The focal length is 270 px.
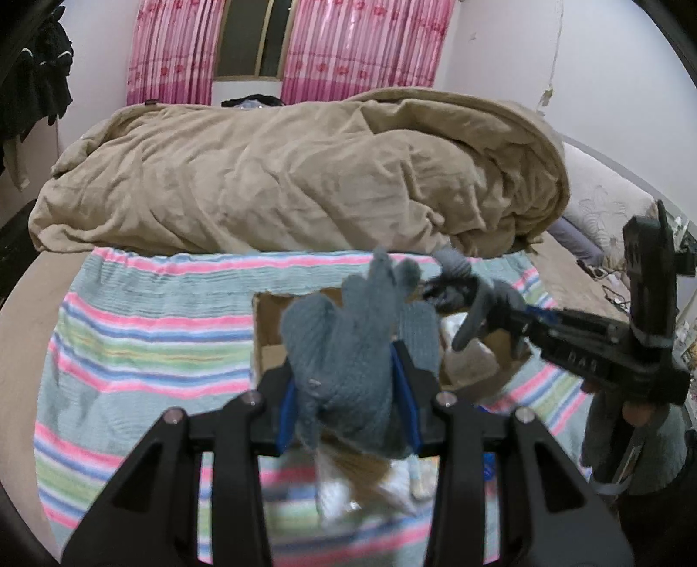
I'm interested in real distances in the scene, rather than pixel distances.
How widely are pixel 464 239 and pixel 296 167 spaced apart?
1.125ft

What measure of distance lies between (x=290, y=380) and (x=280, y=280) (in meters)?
0.251

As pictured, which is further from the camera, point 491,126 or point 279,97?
point 279,97

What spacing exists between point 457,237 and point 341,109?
38.6 centimetres

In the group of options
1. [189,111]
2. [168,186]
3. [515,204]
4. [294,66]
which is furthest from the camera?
[294,66]

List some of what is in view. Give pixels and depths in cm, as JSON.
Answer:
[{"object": "grey glove", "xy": [349, 349], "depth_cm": 10.9}]

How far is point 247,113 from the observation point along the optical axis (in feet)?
1.751

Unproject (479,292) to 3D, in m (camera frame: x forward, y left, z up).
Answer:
(0.167, -0.091, -0.006)

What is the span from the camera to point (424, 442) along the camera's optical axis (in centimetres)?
6.3

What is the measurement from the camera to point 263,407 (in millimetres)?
75

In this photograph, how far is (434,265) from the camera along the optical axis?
0.424 meters

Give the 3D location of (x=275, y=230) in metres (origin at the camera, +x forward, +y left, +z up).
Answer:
(0.381, 0.104, 0.076)

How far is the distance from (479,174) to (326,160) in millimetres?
284

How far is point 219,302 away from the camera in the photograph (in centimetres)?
29.4

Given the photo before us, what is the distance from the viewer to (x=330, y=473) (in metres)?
0.153

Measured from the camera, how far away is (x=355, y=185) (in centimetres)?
37.8

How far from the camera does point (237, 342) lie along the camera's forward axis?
0.891 feet

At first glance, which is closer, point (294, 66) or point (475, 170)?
point (475, 170)
